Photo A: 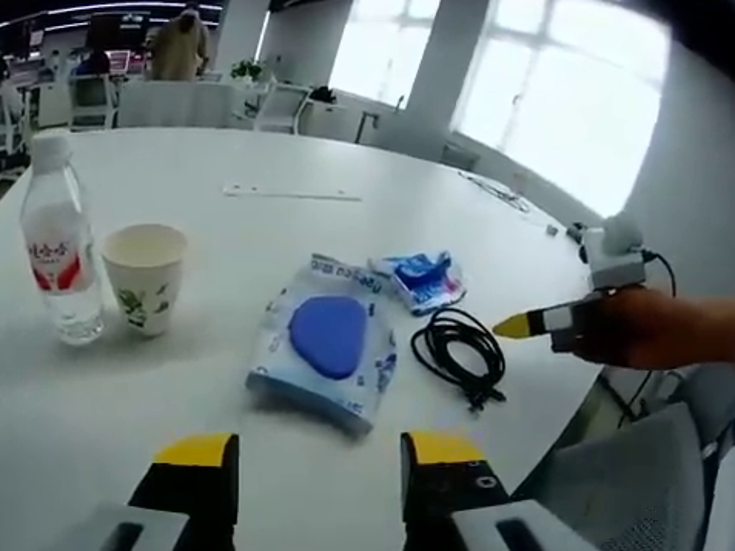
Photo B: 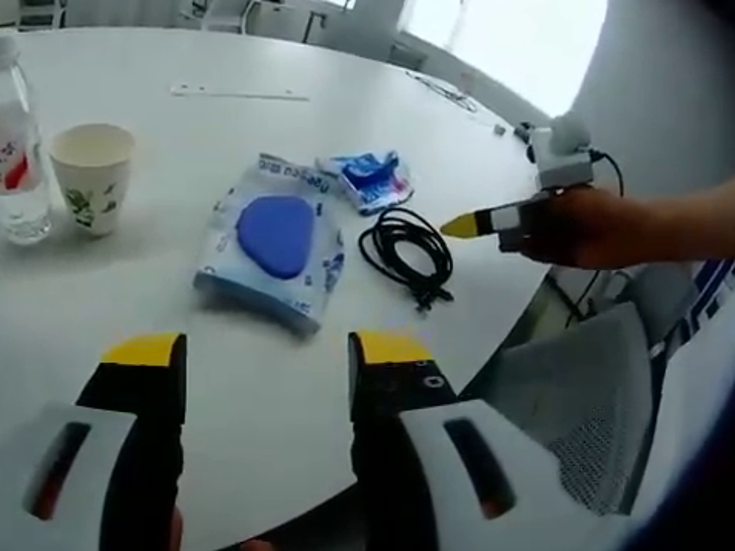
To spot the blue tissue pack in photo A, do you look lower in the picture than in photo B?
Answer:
Yes
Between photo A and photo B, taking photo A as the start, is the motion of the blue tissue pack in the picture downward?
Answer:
No
